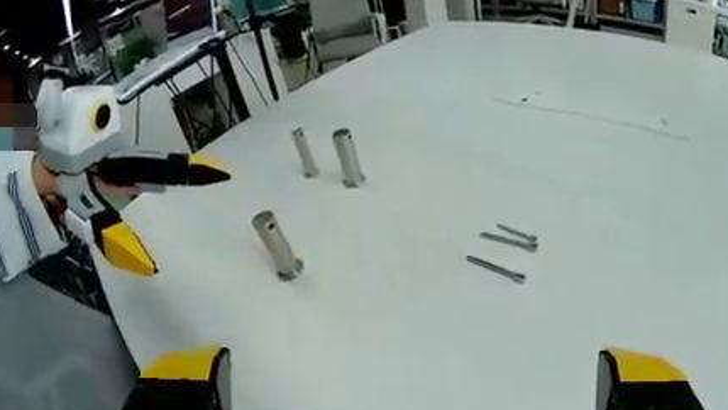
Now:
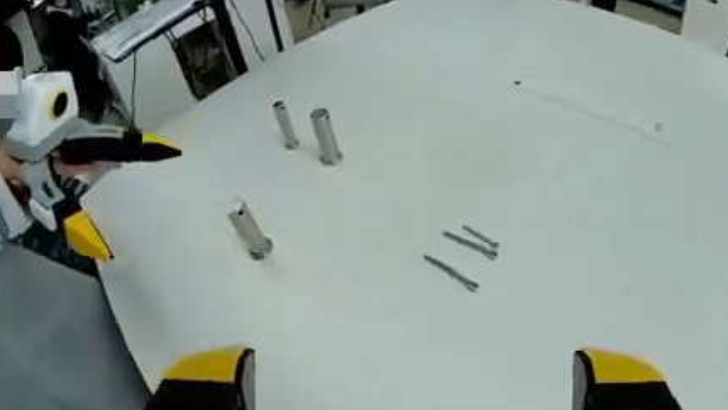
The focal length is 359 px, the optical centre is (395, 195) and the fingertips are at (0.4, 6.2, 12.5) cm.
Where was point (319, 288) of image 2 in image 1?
[357, 300]
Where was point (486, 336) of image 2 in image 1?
[542, 323]
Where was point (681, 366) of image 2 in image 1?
[711, 340]
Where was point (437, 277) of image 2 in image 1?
[482, 274]
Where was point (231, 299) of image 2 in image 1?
[261, 320]
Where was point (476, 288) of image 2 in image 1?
[524, 280]
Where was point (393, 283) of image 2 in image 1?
[437, 286]
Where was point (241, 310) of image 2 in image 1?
[272, 331]
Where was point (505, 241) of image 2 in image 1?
[542, 234]
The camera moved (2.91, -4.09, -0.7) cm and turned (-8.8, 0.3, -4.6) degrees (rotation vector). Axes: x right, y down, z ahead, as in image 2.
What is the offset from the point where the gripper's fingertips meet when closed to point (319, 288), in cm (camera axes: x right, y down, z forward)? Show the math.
In image 1: (357, 300)
Lens distortion: small
Corrected for the turn = (357, 300) rotated by (8.8, -0.3, 4.6) degrees = (350, 239)
Parallax in y = 239 - 288 = -49 px
Pixels from centre = 239 - 195 = 44 px
Depth = (focal length * move down - pixels from centre * move ahead) / parallax = (359 * (-4.09) - 44 * (-0.7)) / (-49) = (-1468.31 - (-30.8)) / (-49) = -1437.51 / (-49) = 29.3 cm
Right of the camera ~ -6.5 cm
Down from the camera ~ 7.9 cm
Offset = (right, down, depth) - fingertips = (-6.5, 7.9, 29.3) - (0.4, 6.2, 12.5) = (-6.9, 1.7, 16.8) cm
Would closing now pinch that exact spot? no
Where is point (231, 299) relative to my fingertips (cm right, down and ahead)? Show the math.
In image 1: (261, 320)
Lens distortion: significant, but it mostly cancels in the depth
Corrected for the turn = (261, 320) rotated by (8.8, -0.3, 4.6) degrees = (257, 250)
Parallax in y = 250 - 299 = -49 px
Pixels from centre = 250 - 195 = 55 px
Depth = (focal length * move down - pixels from centre * move ahead) / parallax = (359 * (-4.09) - 55 * (-0.7)) / (-49) = (-1468.31 - (-38.5)) / (-49) = -1429.81 / (-49) = 29.2 cm
Right of the camera ~ -14.9 cm
Down from the camera ~ 9.4 cm
Offset = (right, down, depth) - fingertips = (-14.9, 9.4, 29.2) - (0.4, 6.2, 12.5) = (-15.3, 3.2, 16.7) cm
Would closing now pinch that exact spot? no
